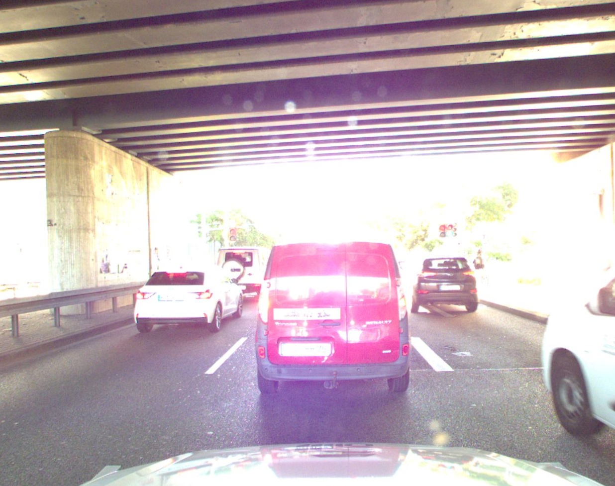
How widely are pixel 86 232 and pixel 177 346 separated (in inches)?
231

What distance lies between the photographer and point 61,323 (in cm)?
1084

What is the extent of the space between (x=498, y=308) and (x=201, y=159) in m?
11.5

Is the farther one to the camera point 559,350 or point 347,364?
point 347,364

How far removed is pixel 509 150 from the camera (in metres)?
17.9

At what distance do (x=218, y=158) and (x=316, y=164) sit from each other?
393 cm

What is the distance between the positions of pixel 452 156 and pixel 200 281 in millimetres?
12092

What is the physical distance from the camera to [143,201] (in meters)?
16.6

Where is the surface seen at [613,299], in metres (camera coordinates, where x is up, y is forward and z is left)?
(-0.40, 3.39, -2.23)

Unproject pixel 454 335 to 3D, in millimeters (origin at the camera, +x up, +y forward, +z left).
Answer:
(-1799, 9342, -2913)

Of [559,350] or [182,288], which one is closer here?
[559,350]

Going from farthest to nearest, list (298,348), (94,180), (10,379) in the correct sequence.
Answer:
1. (94,180)
2. (10,379)
3. (298,348)

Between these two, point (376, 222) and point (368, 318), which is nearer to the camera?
point (368, 318)

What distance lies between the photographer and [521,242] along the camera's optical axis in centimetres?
6481

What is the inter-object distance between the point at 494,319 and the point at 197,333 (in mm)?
6956

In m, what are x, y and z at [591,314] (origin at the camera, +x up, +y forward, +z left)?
(-0.57, 3.77, -2.29)

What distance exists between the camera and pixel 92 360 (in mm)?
7548

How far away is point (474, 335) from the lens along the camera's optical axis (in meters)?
9.24

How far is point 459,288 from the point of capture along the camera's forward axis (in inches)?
492

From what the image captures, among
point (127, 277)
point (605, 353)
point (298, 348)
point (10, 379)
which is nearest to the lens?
point (605, 353)

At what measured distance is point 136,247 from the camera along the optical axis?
1586 centimetres

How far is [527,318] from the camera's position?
38.0ft

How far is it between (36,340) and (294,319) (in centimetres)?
600
